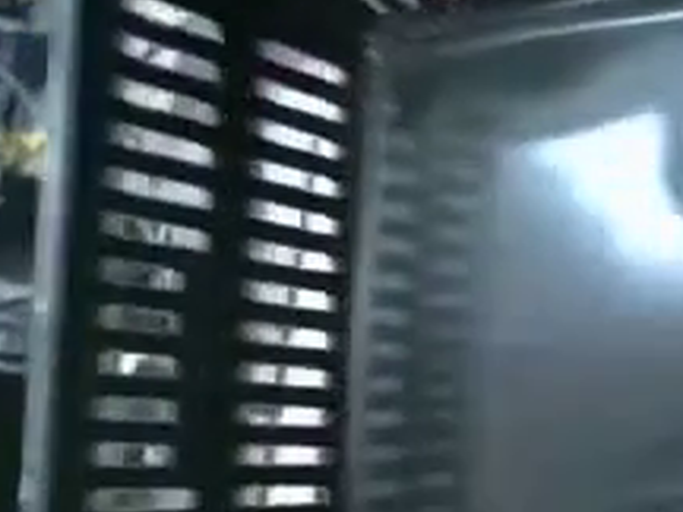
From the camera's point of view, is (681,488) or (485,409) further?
(485,409)

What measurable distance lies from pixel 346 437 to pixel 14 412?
2.262ft

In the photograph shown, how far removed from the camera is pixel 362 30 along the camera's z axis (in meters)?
0.210

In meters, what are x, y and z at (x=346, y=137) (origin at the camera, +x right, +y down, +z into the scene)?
(0.002, -0.022, 0.206)

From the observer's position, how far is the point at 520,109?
0.599ft

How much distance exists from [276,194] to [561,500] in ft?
0.252

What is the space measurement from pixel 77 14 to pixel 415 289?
0.227 ft

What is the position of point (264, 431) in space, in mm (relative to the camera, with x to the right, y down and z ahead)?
(-13, 32, 192)

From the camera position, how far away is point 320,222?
0.662 feet

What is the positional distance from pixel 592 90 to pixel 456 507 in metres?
0.076

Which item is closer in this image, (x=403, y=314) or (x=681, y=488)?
(x=681, y=488)

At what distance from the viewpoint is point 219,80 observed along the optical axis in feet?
0.640

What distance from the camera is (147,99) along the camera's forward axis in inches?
7.41

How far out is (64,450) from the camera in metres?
0.174

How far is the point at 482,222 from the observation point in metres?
0.184

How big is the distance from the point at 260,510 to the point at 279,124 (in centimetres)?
7.0

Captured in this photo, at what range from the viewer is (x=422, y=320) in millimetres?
191

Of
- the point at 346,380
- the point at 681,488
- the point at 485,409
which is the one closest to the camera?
the point at 681,488

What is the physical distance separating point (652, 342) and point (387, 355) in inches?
2.19

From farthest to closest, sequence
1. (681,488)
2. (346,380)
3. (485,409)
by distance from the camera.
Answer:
(346,380), (485,409), (681,488)

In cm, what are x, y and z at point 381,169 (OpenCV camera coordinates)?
(0.8, -1.6, 20.4)

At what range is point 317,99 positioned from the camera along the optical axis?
20.4cm
